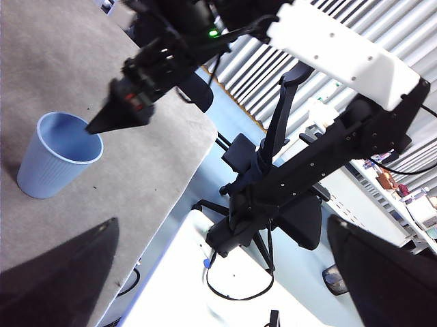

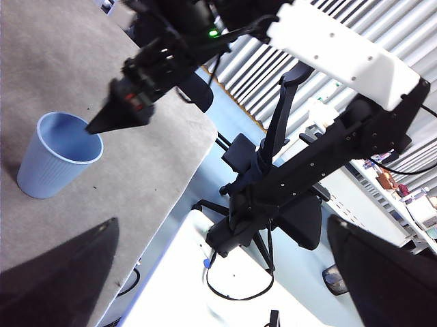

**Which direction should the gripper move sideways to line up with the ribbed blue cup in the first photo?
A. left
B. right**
A

